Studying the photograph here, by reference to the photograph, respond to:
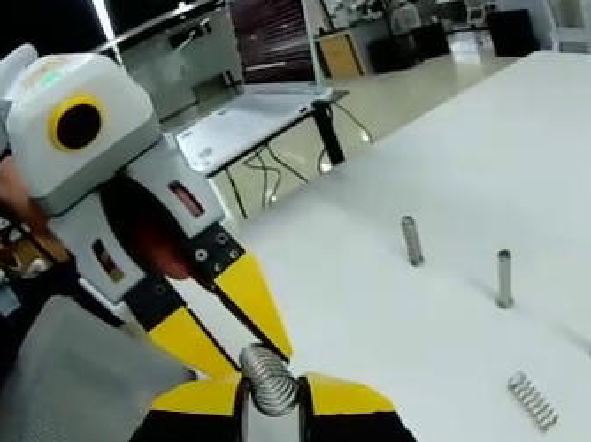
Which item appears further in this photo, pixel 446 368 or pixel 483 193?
pixel 483 193

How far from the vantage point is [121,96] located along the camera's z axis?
0.479ft

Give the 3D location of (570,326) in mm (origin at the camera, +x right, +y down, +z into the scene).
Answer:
(231, 88, 242)

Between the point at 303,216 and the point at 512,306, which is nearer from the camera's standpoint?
the point at 512,306

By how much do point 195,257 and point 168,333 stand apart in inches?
1.40

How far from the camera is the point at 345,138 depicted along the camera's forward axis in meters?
3.189

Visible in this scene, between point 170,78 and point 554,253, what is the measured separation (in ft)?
20.784

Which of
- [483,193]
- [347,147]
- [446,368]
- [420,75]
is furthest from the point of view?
[420,75]

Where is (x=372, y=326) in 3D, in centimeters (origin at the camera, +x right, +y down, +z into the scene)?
(7.4, 10.0, 34.3)

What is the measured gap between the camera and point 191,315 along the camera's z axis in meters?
0.149

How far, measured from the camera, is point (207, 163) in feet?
1.752

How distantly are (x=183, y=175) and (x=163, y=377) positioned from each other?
258 millimetres

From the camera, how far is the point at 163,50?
216.74 inches

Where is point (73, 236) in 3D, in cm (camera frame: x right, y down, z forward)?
(-10.8, 0.8, 16.0)

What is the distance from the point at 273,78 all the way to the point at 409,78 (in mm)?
4063

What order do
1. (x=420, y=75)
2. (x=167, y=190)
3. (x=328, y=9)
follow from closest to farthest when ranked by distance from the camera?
(x=167, y=190) → (x=420, y=75) → (x=328, y=9)

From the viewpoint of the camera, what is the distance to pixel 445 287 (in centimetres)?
34.7

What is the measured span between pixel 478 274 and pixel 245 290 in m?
0.277

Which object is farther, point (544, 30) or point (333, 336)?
point (544, 30)

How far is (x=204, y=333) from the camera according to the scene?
145mm

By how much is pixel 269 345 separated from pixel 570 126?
2.051ft

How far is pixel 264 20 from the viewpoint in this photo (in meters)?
0.629

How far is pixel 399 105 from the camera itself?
342.6cm
